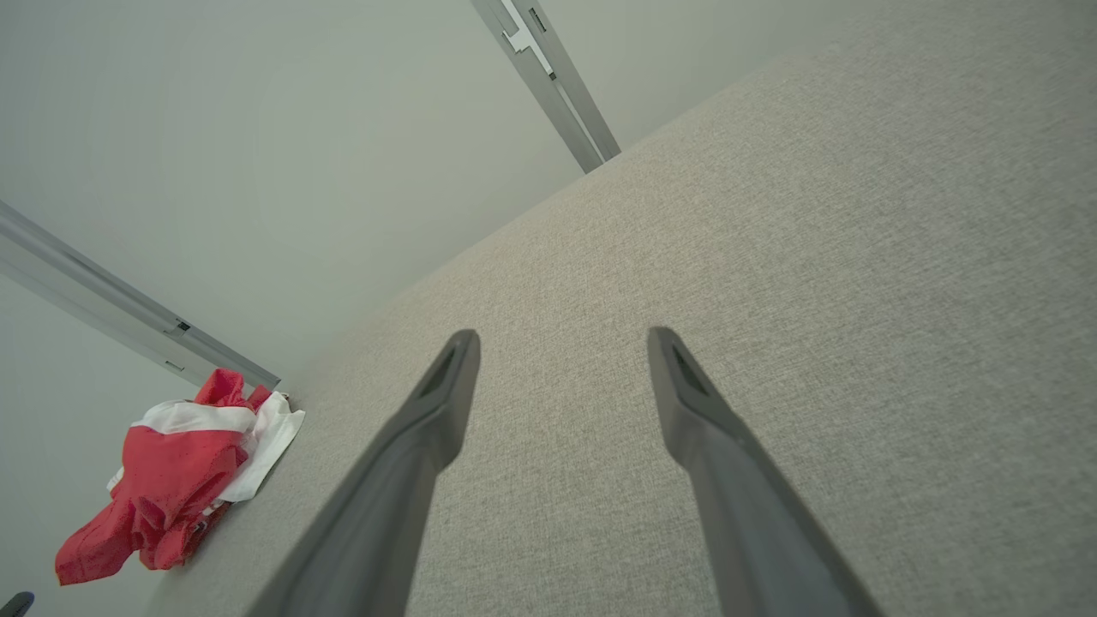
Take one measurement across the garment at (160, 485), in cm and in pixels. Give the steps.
Real span ≈ 8.8 cm
Edge pixels: (121, 462), (205, 512)
Span in pixels = sqrt((205 - 121)^2 + (512 - 462)^2) = 98 px
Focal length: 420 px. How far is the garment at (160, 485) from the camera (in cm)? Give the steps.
Depth = focal length * real span / span in pixels = 420 * 8.8 / 98 = 37.7 cm
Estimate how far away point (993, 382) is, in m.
0.14
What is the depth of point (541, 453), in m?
0.23
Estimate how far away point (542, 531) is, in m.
0.21
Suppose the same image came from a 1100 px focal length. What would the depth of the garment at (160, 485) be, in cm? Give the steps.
Depth = focal length * real span / span in pixels = 1100 * 8.8 / 98 = 98.8 cm
